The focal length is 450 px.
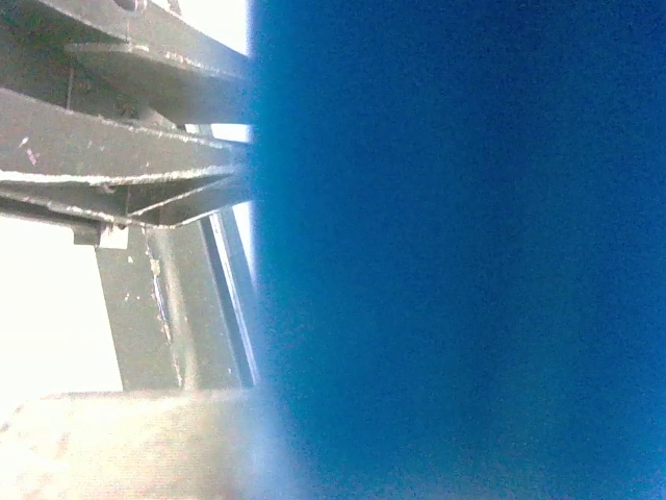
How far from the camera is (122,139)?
0.417 ft

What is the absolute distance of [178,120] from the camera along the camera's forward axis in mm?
174

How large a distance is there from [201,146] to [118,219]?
5.0 centimetres

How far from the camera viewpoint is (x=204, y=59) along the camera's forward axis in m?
0.139

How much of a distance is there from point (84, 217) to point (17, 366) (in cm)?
43.8

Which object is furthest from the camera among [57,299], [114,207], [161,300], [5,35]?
[57,299]

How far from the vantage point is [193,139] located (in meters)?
0.137

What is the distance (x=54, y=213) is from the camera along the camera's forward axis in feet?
0.514

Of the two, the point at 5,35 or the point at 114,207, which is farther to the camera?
the point at 114,207

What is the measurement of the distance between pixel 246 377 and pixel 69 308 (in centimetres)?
22.8

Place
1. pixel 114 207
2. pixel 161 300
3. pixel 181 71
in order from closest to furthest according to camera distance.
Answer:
pixel 181 71 < pixel 114 207 < pixel 161 300

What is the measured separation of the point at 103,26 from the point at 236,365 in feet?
0.882

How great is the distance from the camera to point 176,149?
0.135 meters

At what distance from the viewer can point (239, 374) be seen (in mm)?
346

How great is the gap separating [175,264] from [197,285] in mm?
31

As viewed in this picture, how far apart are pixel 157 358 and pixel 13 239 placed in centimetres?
26.1

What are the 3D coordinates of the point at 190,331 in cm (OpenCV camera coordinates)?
(-11.3, 6.5, 37.2)

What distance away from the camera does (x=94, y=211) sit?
0.503 feet

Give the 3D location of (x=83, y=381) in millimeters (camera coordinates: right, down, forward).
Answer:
(-234, 124, 444)

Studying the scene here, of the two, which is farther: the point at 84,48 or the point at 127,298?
the point at 127,298

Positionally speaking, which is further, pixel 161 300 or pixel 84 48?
pixel 161 300

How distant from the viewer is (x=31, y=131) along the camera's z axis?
0.111 metres

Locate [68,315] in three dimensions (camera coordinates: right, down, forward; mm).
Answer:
(-257, 63, 460)
